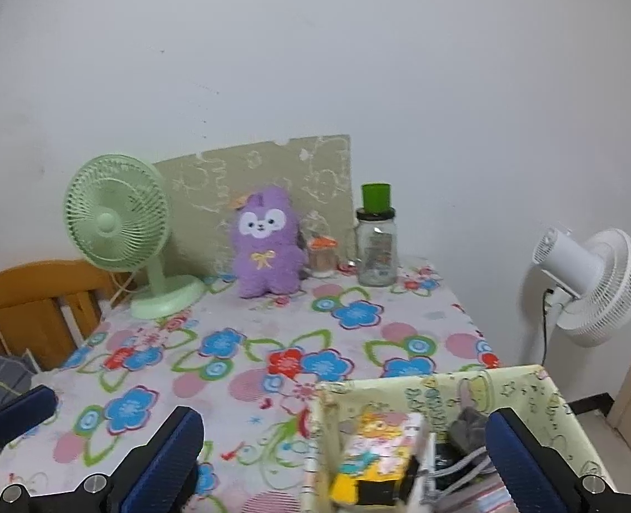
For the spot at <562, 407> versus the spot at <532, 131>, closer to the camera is the spot at <562, 407>.
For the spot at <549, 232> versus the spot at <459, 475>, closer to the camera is the spot at <459, 475>.
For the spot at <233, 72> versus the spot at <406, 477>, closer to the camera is the spot at <406, 477>.
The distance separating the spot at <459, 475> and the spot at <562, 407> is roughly 9.7 centimeters.
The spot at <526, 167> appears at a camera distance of 68.7 centimeters.
